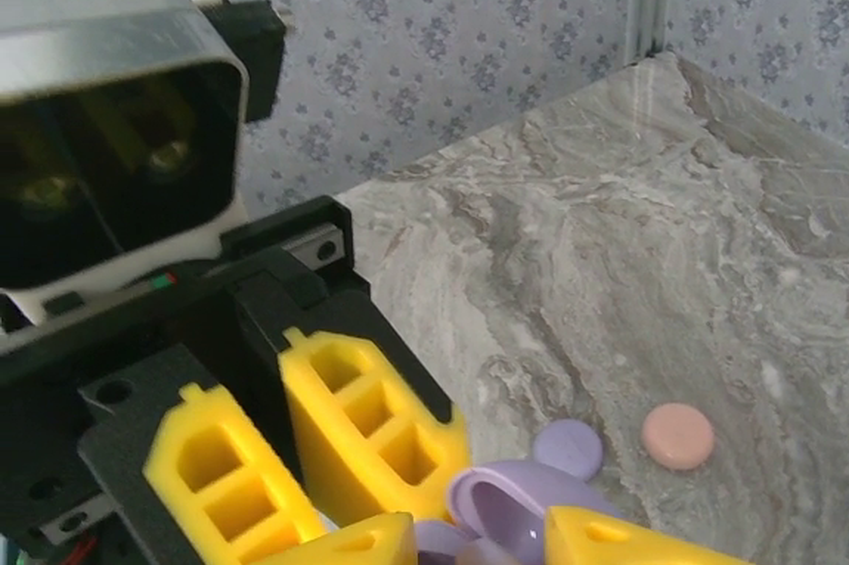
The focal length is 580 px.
[INFO] the lilac disc at (569, 447) approach depth from the gripper tips: 26 cm
[INFO] the pink disc at (678, 435) forward offset from the jaw tips along the gripper's axis: 26 cm
[INFO] sideways alignment to the pink disc at (678, 435): Right: 14 cm
[INFO] the lilac disc at (569, 447) offset from gripper (L/R): Right: 7 cm
